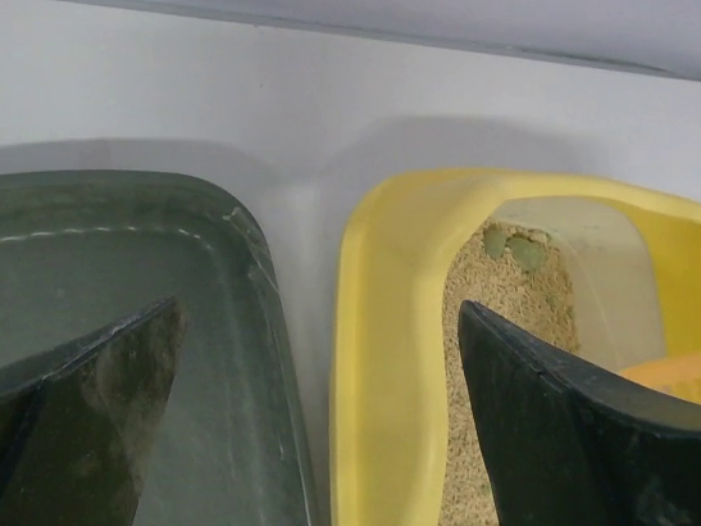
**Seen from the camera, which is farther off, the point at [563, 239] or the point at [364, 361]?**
the point at [563, 239]

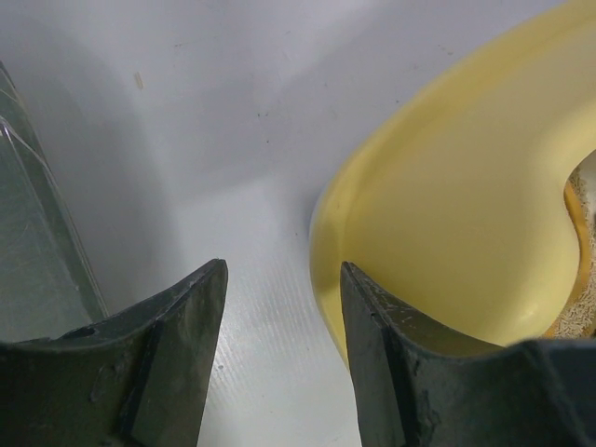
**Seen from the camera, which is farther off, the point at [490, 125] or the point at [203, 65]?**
the point at [203, 65]

